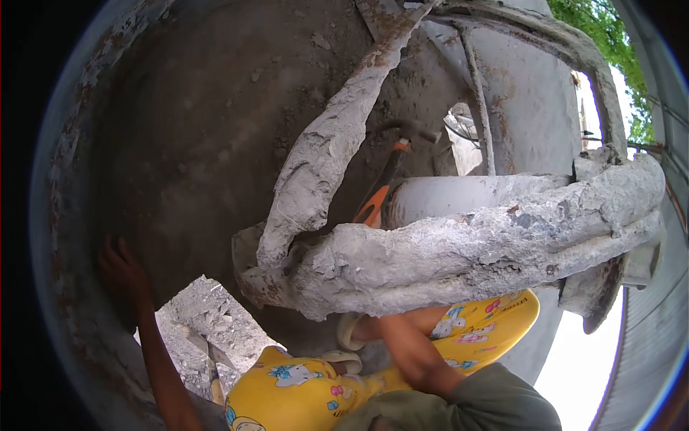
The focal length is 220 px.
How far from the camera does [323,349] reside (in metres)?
0.47

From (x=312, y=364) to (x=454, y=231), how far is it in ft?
0.78

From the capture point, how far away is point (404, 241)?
139 mm

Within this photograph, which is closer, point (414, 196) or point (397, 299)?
point (397, 299)

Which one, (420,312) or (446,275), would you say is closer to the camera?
(446,275)

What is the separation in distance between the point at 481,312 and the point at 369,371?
1.431 ft

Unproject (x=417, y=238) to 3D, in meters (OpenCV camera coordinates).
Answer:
(0.030, 0.012, 0.136)

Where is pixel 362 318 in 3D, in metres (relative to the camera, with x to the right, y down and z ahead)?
(-0.014, 0.213, 0.449)

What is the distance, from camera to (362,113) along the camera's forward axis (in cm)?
16.4

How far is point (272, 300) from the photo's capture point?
0.777 feet

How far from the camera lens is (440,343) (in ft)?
1.24

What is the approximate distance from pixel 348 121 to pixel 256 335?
108.7 centimetres

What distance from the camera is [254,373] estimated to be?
0.16m

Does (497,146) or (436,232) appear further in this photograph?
(497,146)

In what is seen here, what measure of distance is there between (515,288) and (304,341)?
0.46m

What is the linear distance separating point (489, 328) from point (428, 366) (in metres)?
0.14

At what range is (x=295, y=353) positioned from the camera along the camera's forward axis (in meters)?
0.42

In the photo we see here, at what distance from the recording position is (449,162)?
0.71m

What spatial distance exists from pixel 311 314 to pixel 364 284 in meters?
0.08

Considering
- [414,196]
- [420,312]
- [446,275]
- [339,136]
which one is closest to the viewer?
[446,275]

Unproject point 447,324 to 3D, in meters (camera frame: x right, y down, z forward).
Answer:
(0.151, 0.200, 0.369)

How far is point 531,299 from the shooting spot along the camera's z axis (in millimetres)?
316

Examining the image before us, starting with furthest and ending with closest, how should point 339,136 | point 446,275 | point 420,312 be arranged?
point 420,312 > point 339,136 > point 446,275
